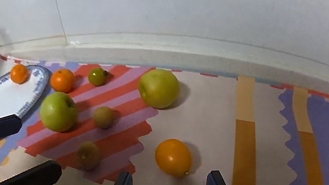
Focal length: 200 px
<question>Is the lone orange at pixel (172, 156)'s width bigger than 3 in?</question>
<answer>no</answer>
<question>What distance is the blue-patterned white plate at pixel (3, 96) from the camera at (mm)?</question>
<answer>304 mm</answer>
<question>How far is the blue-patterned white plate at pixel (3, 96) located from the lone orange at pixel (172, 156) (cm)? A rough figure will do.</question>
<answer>37 cm</answer>
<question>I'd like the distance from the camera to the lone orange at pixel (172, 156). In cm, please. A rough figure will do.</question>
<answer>18 cm</answer>
